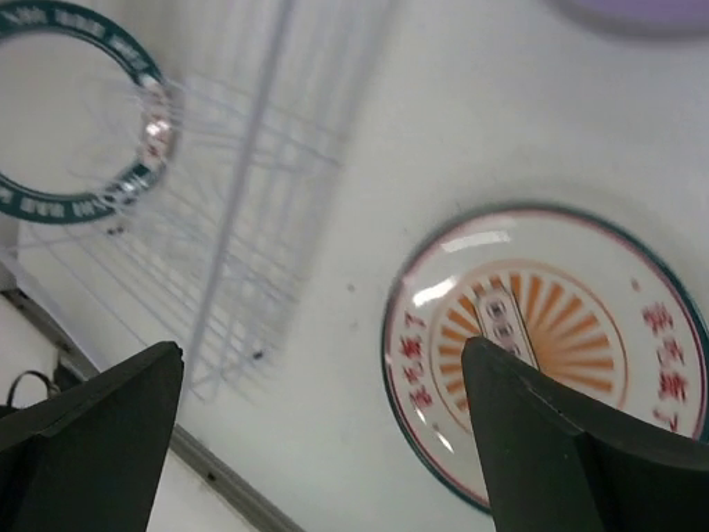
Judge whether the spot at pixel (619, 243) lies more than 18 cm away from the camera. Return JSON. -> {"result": true}
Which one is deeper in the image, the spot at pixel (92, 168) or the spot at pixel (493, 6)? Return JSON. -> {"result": "spot at pixel (92, 168)"}
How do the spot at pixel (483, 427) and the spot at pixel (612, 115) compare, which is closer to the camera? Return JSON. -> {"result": "spot at pixel (483, 427)"}
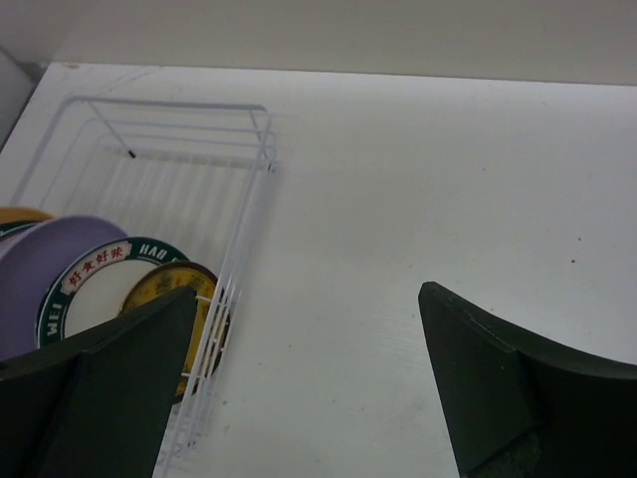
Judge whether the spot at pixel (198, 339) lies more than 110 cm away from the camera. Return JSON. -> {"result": false}
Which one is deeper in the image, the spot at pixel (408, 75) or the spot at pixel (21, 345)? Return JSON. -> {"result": "spot at pixel (408, 75)"}
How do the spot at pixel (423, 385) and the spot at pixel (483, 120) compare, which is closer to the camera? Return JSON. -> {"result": "spot at pixel (423, 385)"}
